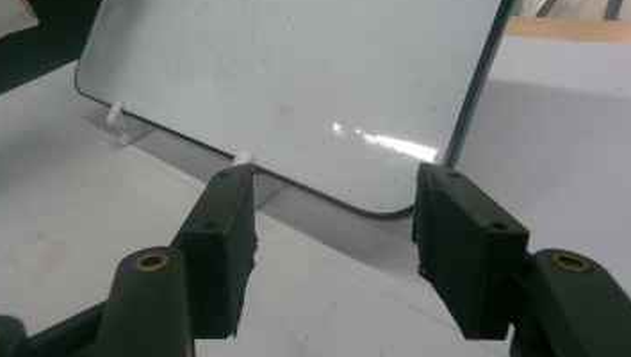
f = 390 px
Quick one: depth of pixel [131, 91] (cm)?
32.9 cm.

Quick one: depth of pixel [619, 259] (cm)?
18.5 cm.

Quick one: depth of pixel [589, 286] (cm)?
6.4 cm.

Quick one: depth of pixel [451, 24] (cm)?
18.3 cm.

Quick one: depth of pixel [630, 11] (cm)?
155.6 cm.

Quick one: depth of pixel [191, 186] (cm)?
28.2 cm.

